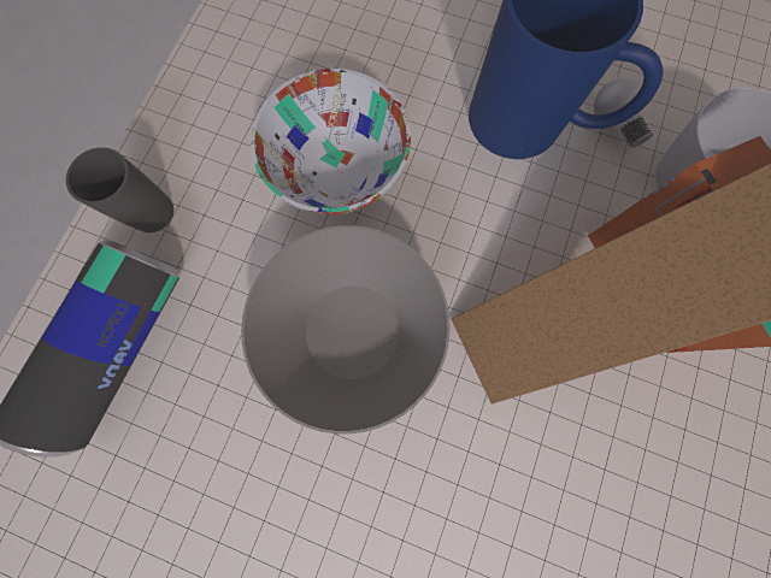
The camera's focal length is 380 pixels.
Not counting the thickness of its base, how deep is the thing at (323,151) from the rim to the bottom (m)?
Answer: 0.050m
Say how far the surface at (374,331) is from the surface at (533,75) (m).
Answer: 0.194m
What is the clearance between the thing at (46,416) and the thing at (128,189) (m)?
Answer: 0.016m
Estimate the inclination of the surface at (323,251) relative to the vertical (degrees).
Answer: 30 deg
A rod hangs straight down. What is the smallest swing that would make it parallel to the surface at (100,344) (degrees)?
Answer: 46 deg
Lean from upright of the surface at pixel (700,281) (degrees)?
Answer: 49 deg
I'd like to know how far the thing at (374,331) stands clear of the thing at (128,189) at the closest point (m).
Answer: 0.104m
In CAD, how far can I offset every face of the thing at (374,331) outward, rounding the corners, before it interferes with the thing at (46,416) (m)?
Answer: 0.067m
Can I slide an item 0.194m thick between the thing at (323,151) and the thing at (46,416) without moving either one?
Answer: no
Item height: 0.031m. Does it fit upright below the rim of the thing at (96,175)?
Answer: yes
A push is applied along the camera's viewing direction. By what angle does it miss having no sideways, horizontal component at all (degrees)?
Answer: 12 deg
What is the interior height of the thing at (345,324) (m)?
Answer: 0.047m
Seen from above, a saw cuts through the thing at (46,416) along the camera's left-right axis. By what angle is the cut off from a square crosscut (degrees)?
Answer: 25 deg
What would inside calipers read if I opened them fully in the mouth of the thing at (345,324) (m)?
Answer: 0.125m
